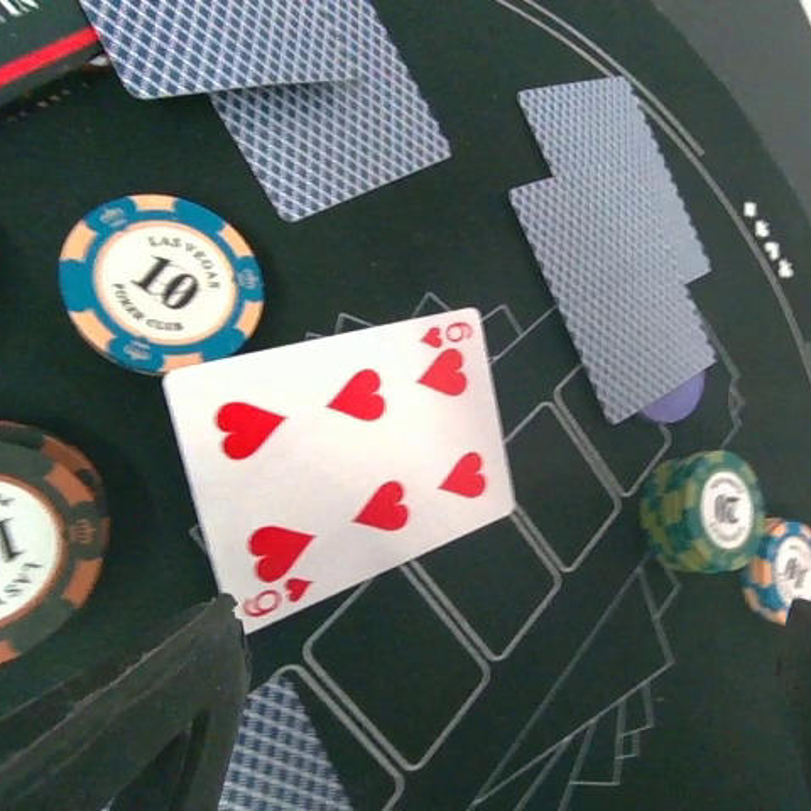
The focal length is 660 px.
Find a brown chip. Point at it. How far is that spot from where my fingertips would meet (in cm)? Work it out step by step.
Where the fingertips would meet: at (514, 637), depth: about 9.6 cm
Brown chip: at (4, 541), depth: about 11.6 cm
Forward = object depth - fingertip depth = 11.6 - 9.6 = 2.0 cm
Right of the fingertips: about -9.0 cm
Down from the fingertips: about -0.9 cm
Distance = sqrt(forward^2 + right^2 + down^2) = sqrt(2.0^2 + (-9.0)^2 + (-0.9)^2) = 9.3 cm
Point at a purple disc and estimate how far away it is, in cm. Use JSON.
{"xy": [680, 402], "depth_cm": 24.1}
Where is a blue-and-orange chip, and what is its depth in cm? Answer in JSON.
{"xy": [161, 283], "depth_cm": 14.2}
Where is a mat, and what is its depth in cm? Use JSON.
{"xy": [671, 676], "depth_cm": 22.2}
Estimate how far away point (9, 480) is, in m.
0.118
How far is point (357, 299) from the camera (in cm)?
18.1
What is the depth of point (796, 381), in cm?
29.3
